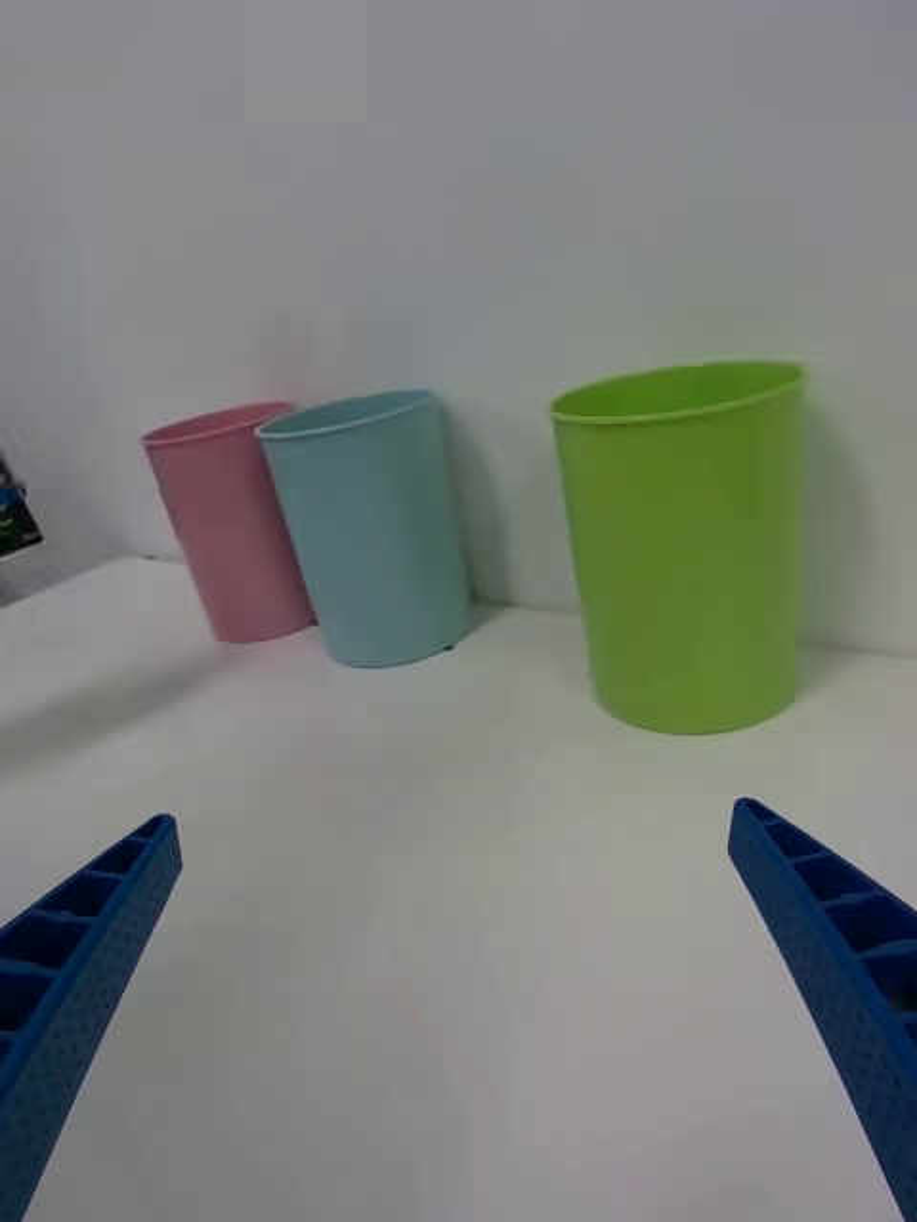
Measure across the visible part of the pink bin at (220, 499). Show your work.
Actual size ≈ 25.3 cm
Edges: (214, 412), (270, 638)
Size in the image = √((270 - 214)² + (638 - 412)²) = 233 px
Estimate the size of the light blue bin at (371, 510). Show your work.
Actual size ≈ 24.9 cm
Edges: (344, 402), (409, 661)
Size in the image = √((409 - 344)² + (661 - 402)²) = 267 px
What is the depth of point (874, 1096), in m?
0.098
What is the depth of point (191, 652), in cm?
79.7
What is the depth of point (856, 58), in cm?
38.0
